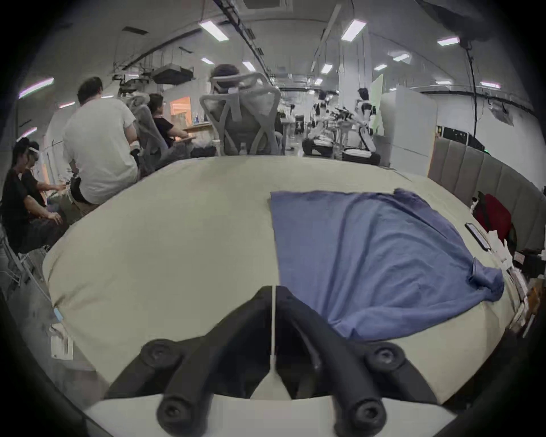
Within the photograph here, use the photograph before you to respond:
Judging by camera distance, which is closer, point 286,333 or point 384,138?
point 286,333

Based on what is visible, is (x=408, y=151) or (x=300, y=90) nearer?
(x=408, y=151)

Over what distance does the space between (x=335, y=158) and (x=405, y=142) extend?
1.560 metres

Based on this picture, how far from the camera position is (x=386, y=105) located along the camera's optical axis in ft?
7.358

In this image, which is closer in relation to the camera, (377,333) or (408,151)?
(377,333)

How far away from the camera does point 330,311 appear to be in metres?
0.190

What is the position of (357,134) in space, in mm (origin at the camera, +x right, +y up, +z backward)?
(1709, 1740, -2744)

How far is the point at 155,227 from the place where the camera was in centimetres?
35.1

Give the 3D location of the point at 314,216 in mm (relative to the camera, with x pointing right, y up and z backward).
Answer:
(98, 5, -377)

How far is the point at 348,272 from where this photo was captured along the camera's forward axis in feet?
0.796

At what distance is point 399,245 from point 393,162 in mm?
3161

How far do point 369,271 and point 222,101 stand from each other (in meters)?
1.068

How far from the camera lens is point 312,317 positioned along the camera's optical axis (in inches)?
2.86

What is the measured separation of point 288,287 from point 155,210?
18.06 inches

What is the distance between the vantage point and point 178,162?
3.245 feet

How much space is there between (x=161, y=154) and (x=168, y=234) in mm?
1233

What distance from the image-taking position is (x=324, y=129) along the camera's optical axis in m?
3.308

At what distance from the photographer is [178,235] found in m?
0.328

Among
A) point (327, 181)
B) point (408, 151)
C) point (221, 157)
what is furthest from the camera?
point (408, 151)

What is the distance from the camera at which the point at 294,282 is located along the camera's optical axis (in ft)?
0.768

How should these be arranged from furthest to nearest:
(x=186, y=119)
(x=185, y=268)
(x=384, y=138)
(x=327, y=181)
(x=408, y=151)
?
(x=384, y=138) > (x=408, y=151) > (x=186, y=119) > (x=327, y=181) > (x=185, y=268)

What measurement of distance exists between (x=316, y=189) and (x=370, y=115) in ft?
9.087

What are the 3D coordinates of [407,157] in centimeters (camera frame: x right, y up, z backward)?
(257.3, 117.5, -225.6)
